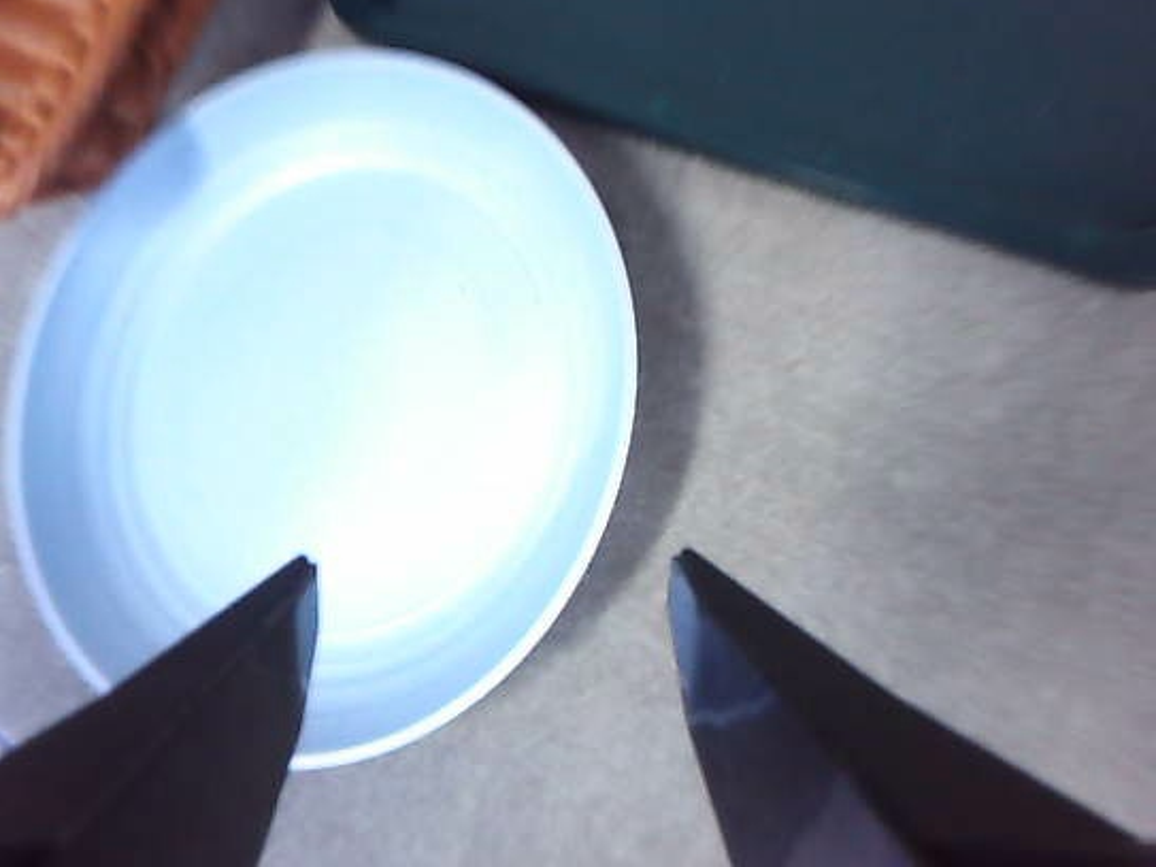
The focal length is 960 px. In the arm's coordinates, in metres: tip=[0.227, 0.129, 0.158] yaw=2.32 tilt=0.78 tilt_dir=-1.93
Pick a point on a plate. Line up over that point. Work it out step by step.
Plate: at (324, 378)
Going straight down, the gripper lands at: (704, 625)
Error right in the image: about -0.110 m
Error up in the image: about 0.072 m
Image right, in the arm's axes = (cos(yaw), sin(yaw)) = (cos(2.32), sin(2.32)) = (-0.681, 0.732)
Image up, in the arm's axes = (-sin(yaw), cos(yaw)) = (-0.732, -0.681)
Move = error right * image right + error up * image up = -0.110 * (-0.681, 0.732) + 0.072 * (-0.732, -0.681) = (0.022, -0.130) m
New position = tip + move = (0.227, 0.129) + (0.022, -0.130) = (0.249, -0.001) m
Length of the move = sqrt(0.022^2 + (-0.130)^2) = 0.132 m
Lined up before moving (within 0.02 m)? 0.132 >= 0.02, so no
